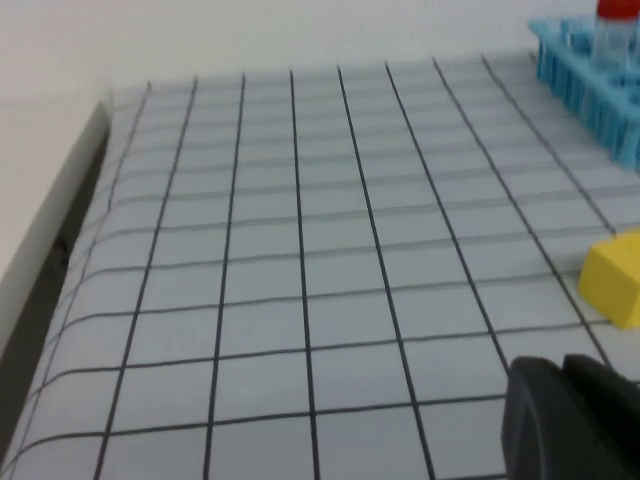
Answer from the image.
Operator: I want the depth gap: how far behind the spot at pixel x=374, y=303 is the spot at pixel x=219, y=198?
(A) 9.3cm (B) 5.9cm
Robot: (A)
Operator: Say the depth of the spot at pixel x=549, y=54.
(A) 32.9cm (B) 52.0cm
Robot: (B)
Operator: I'd like the distance from the camera to the spot at pixel x=102, y=73.
(A) 31.8cm (B) 17.5cm (C) 57.7cm (D) 104.8cm
Robot: (C)
Operator: How far is the spot at pixel x=236, y=374 from me, looking through this camera?
(A) 29.2cm (B) 14.5cm (C) 3.6cm (D) 7.2cm
Robot: (A)
